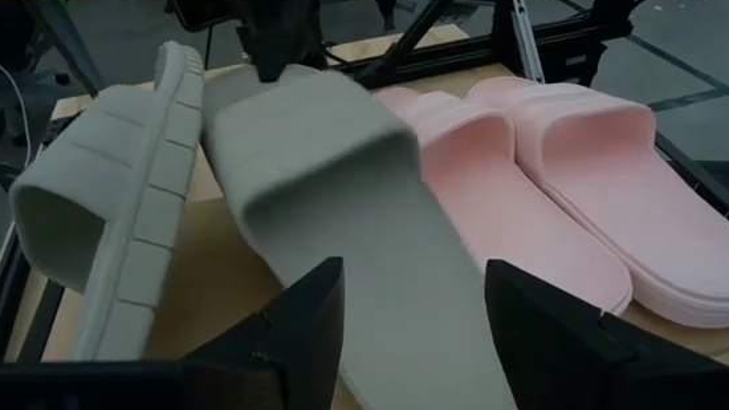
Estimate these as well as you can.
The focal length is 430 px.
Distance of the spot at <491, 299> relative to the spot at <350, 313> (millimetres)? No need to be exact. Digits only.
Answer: 143
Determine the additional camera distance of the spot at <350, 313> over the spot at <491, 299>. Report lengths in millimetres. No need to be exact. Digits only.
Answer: 133
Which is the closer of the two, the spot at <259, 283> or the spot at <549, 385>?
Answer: spot at <549, 385>
